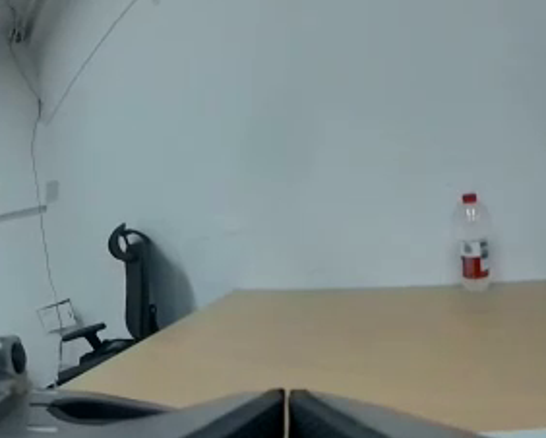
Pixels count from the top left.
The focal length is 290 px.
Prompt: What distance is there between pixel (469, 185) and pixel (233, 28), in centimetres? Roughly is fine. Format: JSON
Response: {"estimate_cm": 87}

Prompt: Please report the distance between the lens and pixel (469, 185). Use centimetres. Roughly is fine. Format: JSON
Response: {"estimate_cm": 61}

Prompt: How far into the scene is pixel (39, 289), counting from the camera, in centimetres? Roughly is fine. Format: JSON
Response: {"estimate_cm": 195}

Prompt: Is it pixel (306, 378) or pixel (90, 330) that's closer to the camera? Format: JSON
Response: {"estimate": "pixel (306, 378)"}

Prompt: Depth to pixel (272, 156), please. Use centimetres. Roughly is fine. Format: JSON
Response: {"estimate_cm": 90}

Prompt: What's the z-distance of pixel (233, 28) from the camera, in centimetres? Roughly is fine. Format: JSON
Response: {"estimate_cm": 90}

